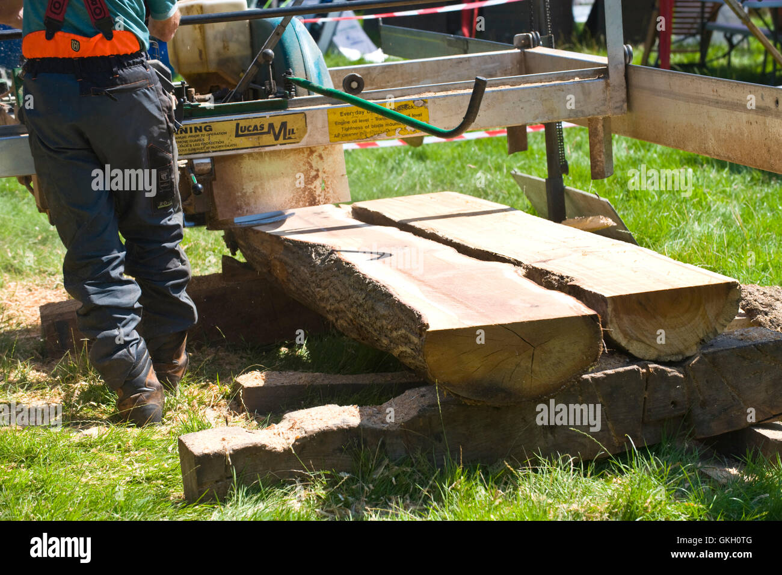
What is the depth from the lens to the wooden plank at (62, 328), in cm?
403.5
